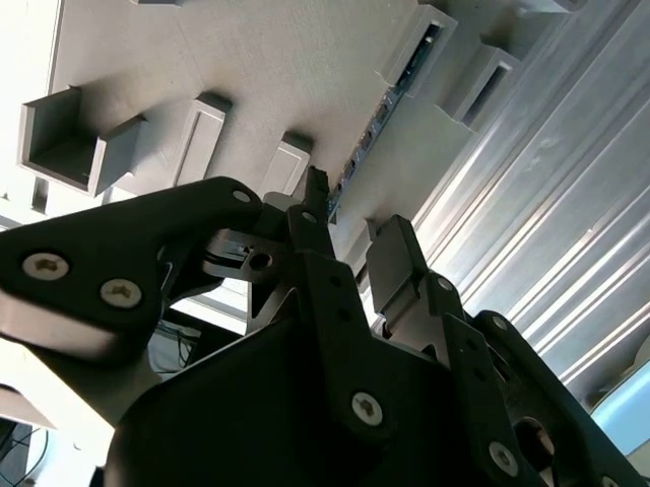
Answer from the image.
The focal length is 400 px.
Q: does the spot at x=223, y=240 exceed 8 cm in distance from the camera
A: Yes.
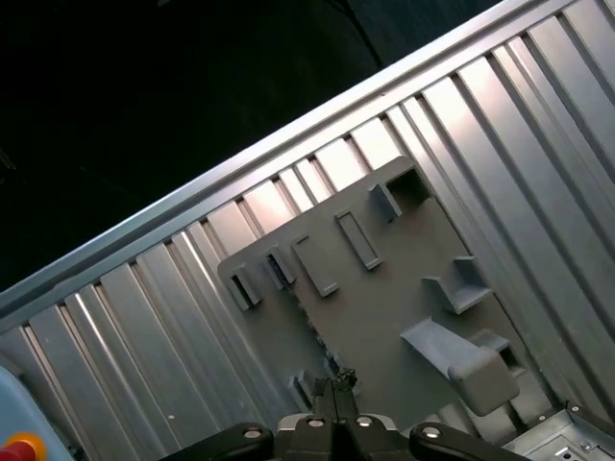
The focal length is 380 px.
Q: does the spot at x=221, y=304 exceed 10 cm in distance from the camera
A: Yes.
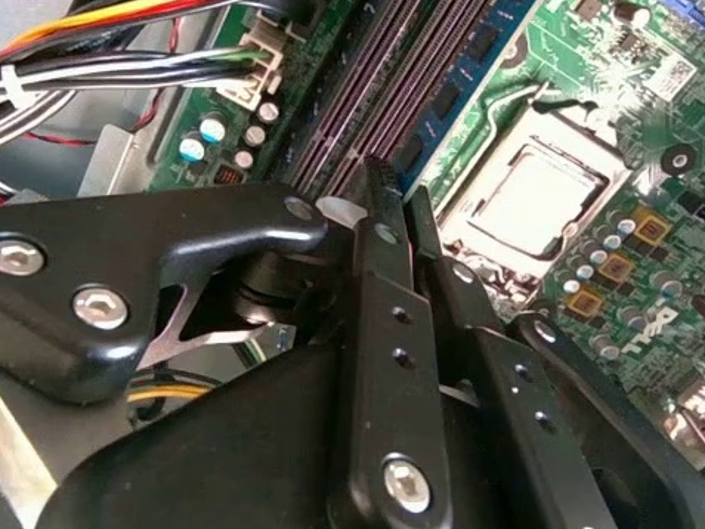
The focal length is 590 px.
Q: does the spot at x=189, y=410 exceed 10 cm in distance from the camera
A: No.
